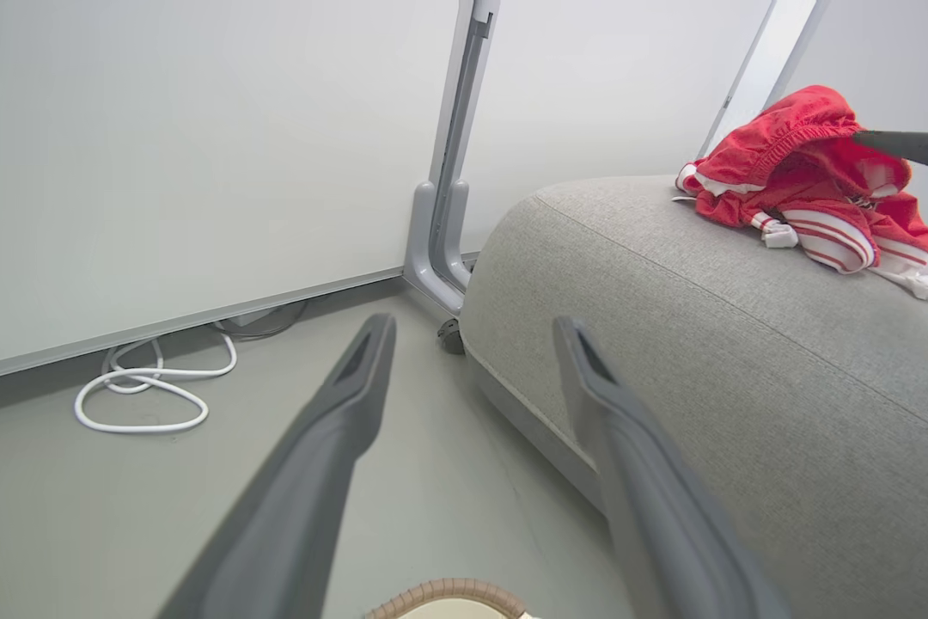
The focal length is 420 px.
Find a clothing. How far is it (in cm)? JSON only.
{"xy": [798, 163], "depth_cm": 39.3}
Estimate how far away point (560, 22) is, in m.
0.714
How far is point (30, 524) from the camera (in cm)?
37.5
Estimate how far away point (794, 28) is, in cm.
118.7
